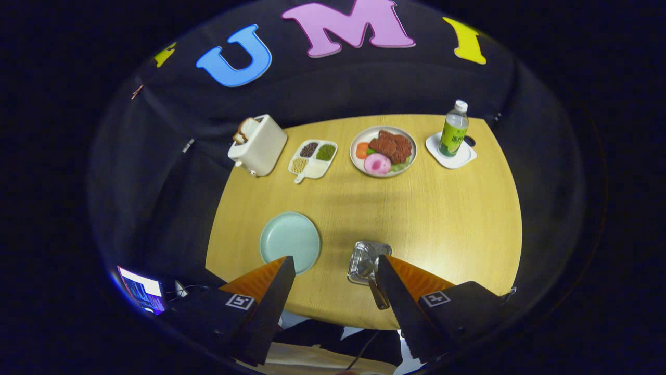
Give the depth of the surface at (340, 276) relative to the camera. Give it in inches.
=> The distance from the camera to the surface at (340, 276) is 14.9 inches.
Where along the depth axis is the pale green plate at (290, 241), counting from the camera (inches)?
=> The pale green plate at (290, 241) sits 18.1 inches from the camera.
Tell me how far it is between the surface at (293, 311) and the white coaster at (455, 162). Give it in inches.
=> The actual distance between the surface at (293, 311) and the white coaster at (455, 162) is close to 26.4 inches.
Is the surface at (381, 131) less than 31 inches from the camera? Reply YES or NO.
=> YES
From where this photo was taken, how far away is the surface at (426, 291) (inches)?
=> Seen from the camera, the surface at (426, 291) lies at a depth of 3.0 inches.
